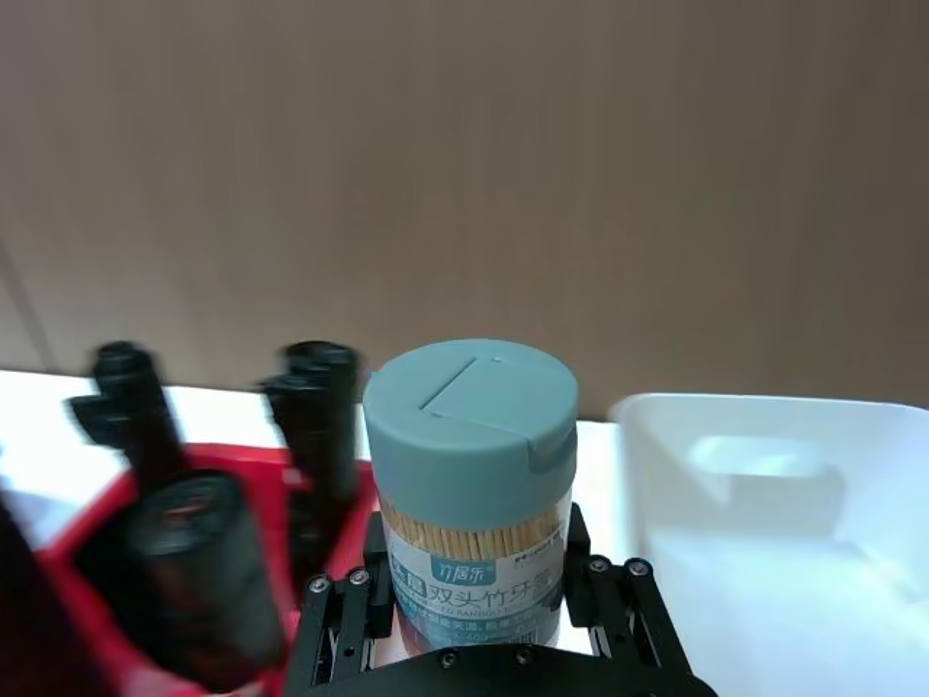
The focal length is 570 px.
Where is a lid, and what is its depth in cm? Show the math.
Location: (472, 417)
Edge pixels: (369, 434), (575, 434)
Apparent size = 575 − 369 = 206 px
Real size ≈ 4.1 cm
Depth = focal length × real size ÷ apparent size = 570 × 4.1 ÷ 206 = 11.3 cm
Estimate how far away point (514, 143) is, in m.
0.417
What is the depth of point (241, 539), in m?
0.216
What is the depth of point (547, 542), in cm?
12.2
